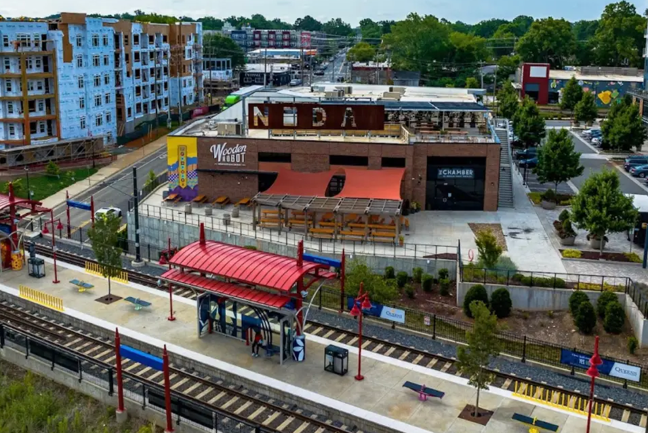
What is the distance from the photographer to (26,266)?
39364 mm

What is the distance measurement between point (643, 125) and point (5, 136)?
6596 cm

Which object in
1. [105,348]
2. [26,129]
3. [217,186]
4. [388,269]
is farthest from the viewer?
[26,129]

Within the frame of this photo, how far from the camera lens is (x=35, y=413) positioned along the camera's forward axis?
83.2 feet

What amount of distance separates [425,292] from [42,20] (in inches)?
2146

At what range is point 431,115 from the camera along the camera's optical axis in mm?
58880

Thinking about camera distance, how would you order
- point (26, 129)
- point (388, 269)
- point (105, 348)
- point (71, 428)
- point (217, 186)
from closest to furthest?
1. point (71, 428)
2. point (105, 348)
3. point (388, 269)
4. point (217, 186)
5. point (26, 129)

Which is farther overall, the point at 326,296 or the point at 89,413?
the point at 326,296

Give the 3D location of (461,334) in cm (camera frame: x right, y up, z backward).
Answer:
(615, -523, -3137)

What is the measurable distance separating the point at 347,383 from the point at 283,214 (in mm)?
20155

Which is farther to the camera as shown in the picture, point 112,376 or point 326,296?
point 326,296

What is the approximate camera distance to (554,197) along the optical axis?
50716mm

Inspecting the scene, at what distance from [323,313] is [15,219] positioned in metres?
18.4

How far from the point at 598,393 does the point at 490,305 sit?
7.91 m

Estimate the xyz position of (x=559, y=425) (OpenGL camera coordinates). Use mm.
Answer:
(7826, -6941, -23485)

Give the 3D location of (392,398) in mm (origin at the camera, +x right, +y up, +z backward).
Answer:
(2471, -6503, -25343)

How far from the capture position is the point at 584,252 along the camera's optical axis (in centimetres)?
3968

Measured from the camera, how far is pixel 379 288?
105ft

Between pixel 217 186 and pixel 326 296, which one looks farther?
pixel 217 186

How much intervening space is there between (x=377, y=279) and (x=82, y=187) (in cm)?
3921

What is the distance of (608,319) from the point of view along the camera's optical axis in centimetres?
3135

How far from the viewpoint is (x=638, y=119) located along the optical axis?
71584mm

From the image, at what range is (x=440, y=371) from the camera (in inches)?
1085
